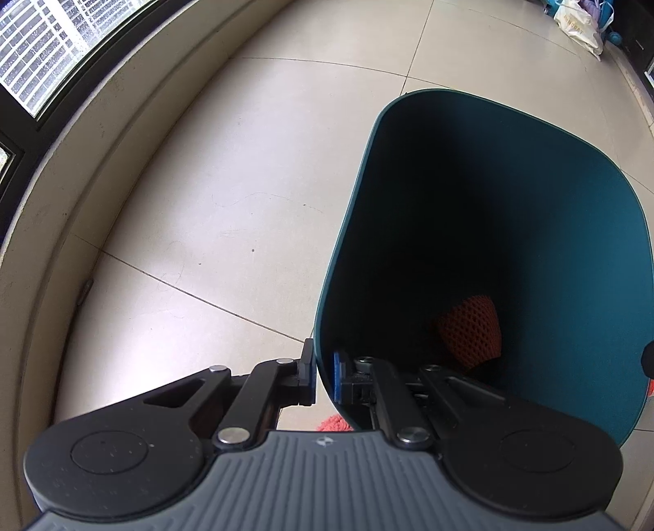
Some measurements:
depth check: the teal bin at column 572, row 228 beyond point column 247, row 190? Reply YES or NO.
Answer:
NO
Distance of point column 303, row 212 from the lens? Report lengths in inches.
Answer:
18.1 inches
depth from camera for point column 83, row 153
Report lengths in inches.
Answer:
14.9 inches
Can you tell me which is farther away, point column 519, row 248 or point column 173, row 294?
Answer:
Point column 173, row 294
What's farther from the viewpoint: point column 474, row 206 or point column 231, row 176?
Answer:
Point column 231, row 176
